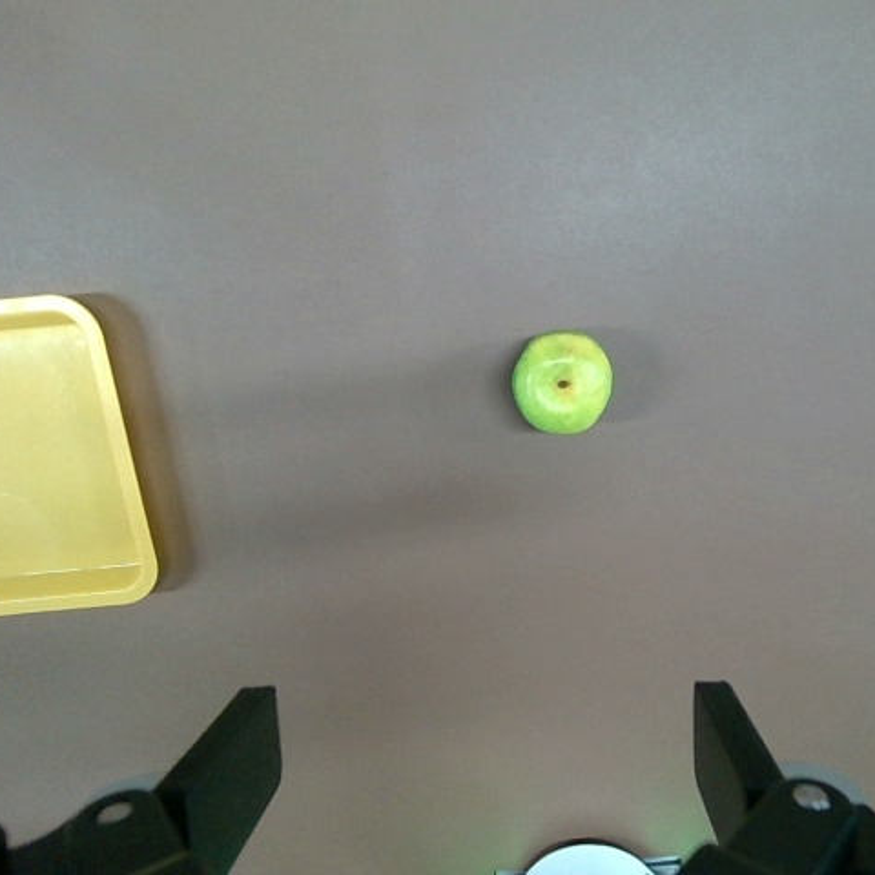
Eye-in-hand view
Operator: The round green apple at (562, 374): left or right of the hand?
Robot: right
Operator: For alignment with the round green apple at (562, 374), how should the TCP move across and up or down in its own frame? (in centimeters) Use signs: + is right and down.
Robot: [3.6, -6.6]
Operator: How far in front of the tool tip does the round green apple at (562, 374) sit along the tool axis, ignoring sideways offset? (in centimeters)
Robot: 36.3
